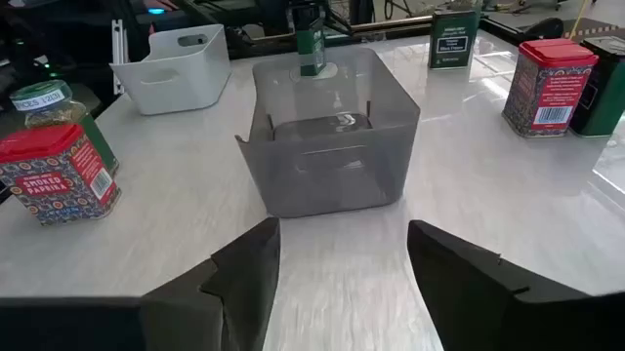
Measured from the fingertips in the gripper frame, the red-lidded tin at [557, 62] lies 9 inches to the right, 2 inches up and 9 inches forward.
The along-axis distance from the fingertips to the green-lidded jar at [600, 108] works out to 9 inches.
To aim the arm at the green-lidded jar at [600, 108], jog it 11 inches to the right and 0 inches up.
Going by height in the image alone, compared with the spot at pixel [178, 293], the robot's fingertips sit higher.
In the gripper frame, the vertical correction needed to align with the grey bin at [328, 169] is 1 inch down.
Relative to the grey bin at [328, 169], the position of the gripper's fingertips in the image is lower.
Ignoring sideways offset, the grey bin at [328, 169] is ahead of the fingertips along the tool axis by 5 inches.
